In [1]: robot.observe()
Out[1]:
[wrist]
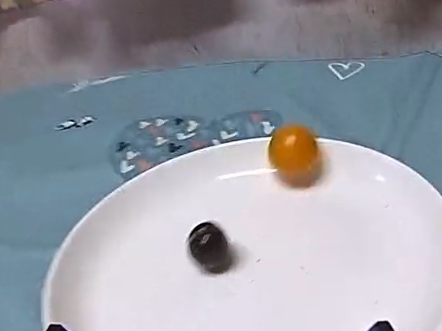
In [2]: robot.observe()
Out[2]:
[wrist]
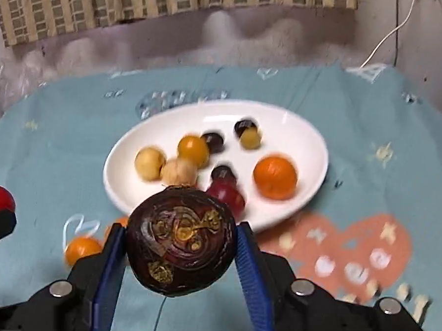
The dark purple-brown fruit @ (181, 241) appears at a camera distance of 109 mm.
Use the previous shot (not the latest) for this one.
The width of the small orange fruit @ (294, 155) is 39 mm.
